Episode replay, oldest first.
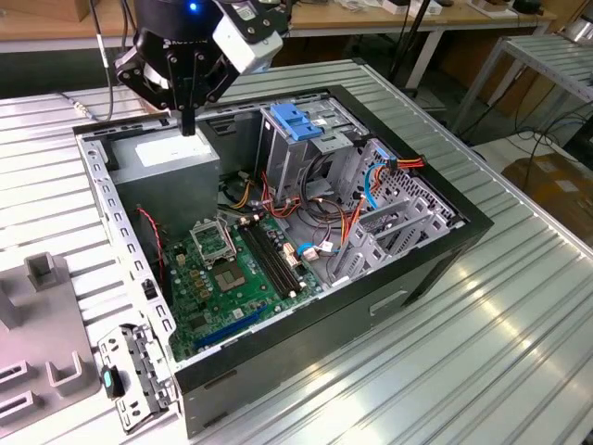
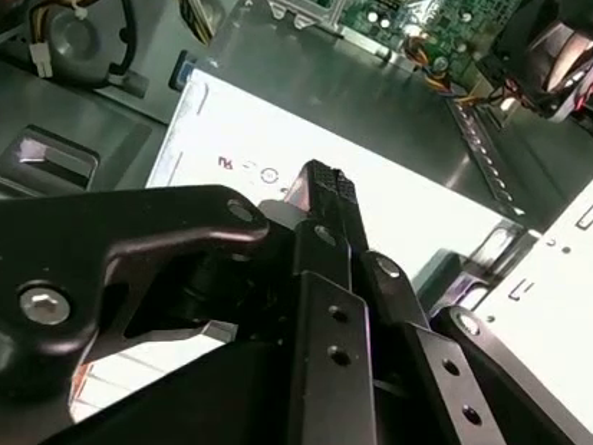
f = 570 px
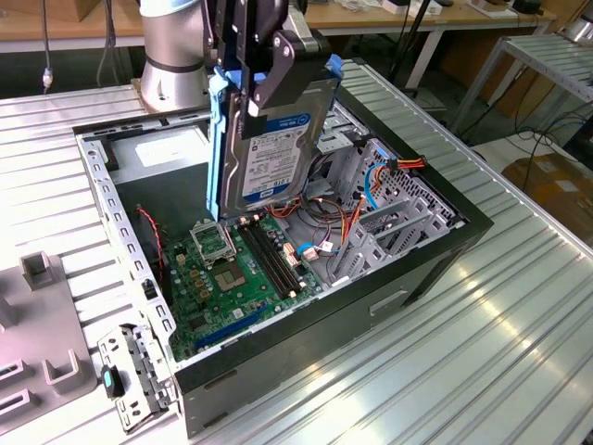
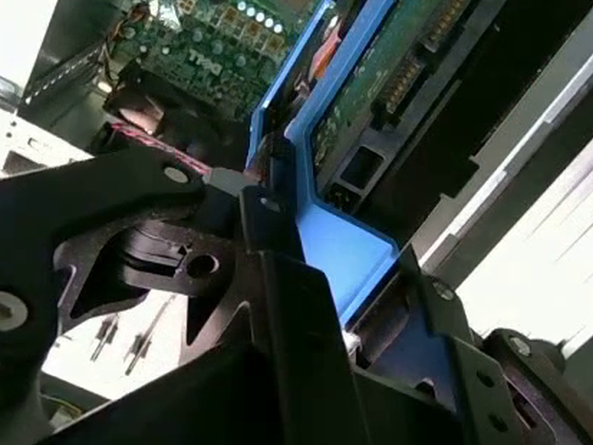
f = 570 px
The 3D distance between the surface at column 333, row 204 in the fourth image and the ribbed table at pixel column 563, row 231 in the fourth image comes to 42.9 cm.
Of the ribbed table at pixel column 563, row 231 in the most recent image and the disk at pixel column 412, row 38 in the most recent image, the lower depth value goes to the disk.
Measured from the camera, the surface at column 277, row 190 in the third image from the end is 21.8 cm away.
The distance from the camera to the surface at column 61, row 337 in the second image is 6.7 cm.
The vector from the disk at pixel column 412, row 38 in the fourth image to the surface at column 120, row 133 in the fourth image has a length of 21.3 cm.
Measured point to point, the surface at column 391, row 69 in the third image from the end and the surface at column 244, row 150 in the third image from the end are 14.6 cm apart.
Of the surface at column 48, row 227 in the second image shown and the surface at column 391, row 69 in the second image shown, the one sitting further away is the surface at column 391, row 69 in the second image shown.
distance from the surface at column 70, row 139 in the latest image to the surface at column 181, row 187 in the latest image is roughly 22.1 cm
